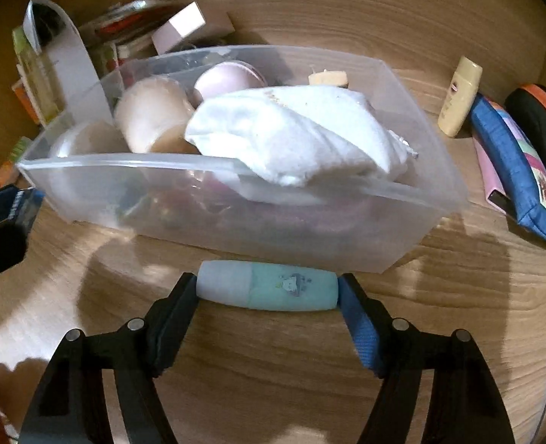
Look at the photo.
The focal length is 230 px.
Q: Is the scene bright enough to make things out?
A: Yes, the scene is well lit and the main objects are easy to see.
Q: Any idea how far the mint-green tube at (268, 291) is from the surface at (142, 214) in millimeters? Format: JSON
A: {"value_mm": 80}
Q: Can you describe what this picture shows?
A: A black gripper is reaching around a pale green cylinder on a wooden table, next to a clear plastic bin holding a white cloth and rounded objects, with more items around the edges.
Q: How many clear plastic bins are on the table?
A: Just one
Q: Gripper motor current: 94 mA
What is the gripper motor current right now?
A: The gripper motor current is 94 mA.
